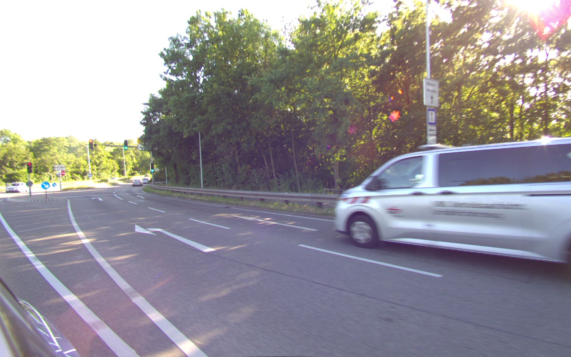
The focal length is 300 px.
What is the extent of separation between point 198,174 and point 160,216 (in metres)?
18.9

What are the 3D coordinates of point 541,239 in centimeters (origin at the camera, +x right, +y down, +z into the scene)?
(355, 82, 405)

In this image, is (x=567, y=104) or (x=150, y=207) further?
(x=150, y=207)

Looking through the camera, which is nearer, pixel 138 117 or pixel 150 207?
pixel 150 207

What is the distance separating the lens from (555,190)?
395 centimetres

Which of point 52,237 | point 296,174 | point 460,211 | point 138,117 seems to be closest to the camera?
point 460,211

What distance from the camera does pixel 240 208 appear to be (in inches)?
589

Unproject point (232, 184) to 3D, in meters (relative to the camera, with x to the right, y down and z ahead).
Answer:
(-3.99, 0.54, 24.21)

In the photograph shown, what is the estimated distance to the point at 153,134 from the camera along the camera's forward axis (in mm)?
30466

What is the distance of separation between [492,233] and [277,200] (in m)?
9.85

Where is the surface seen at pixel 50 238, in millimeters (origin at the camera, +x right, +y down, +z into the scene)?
(-6006, 1547, 7728)

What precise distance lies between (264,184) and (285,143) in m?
3.11

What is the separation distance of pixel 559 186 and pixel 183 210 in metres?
13.7

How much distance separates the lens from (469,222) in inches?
185

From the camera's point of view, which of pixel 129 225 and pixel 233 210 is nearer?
pixel 129 225

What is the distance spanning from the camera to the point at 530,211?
4123 mm

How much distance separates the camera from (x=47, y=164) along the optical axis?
79382 mm

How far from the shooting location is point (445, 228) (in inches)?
192

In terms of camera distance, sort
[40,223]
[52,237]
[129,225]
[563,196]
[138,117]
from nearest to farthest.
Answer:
[563,196] < [52,237] < [129,225] < [40,223] < [138,117]

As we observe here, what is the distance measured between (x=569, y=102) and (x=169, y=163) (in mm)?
38449

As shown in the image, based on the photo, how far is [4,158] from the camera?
230ft

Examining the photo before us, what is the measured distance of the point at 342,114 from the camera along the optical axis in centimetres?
1479

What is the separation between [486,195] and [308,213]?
23.9 feet
